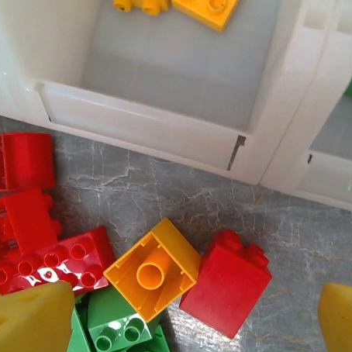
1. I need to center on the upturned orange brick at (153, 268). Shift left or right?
left
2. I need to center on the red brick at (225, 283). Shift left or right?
right
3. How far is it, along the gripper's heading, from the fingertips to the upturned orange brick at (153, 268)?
4.7 cm
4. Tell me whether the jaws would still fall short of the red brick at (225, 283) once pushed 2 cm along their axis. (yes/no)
yes
